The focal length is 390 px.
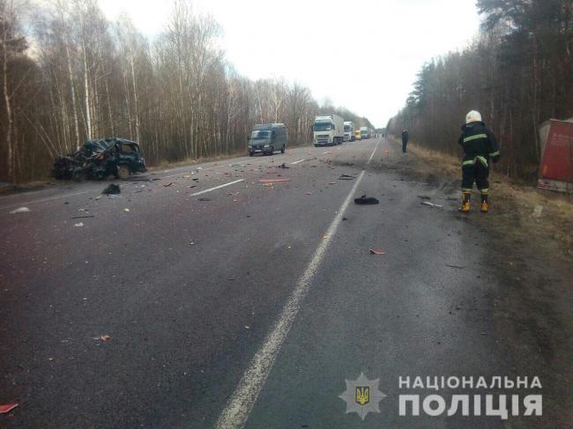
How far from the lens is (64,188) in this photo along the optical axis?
46.1 ft

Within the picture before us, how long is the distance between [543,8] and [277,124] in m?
21.7

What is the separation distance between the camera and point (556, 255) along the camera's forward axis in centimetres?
585

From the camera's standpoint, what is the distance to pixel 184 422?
7.81ft

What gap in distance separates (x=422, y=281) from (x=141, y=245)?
13.9 ft

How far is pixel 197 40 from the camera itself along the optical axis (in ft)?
114

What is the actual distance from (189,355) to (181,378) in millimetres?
299

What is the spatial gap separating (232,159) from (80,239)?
26.9 metres

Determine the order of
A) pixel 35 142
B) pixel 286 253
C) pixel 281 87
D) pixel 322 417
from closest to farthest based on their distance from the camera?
1. pixel 322 417
2. pixel 286 253
3. pixel 35 142
4. pixel 281 87

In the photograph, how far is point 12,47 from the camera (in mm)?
20016

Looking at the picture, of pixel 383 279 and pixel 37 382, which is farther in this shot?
pixel 383 279

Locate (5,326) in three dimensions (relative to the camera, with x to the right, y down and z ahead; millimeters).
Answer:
(-2564, 1022, 3574)

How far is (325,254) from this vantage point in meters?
5.72

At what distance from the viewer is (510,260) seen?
5633mm

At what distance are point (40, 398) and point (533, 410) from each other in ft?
10.6

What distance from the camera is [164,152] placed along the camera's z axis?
1586 inches

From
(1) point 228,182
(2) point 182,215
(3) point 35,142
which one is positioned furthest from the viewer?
(3) point 35,142

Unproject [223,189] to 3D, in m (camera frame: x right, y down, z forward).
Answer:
(-1.98, -0.78, 12.30)

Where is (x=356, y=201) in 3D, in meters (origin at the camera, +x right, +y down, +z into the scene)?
(1.79, -0.34, 9.98)

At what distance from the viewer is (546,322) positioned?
3705mm

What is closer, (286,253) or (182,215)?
(286,253)

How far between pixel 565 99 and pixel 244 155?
2841cm

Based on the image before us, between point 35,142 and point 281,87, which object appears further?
point 281,87
